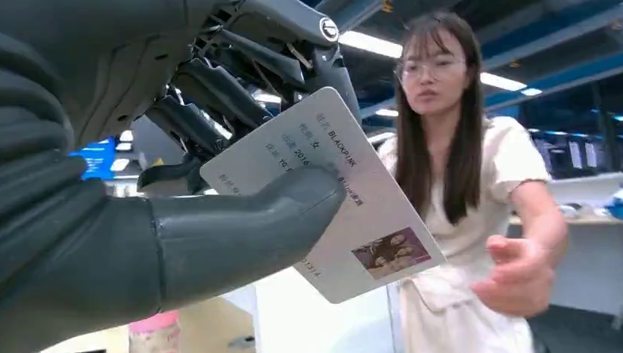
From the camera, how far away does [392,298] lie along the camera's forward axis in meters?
0.41

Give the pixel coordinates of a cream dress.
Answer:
[488,211]

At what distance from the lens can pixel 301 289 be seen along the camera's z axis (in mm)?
353

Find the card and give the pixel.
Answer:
(363,222)

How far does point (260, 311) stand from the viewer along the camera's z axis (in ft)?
1.07

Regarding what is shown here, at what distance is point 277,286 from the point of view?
0.34m
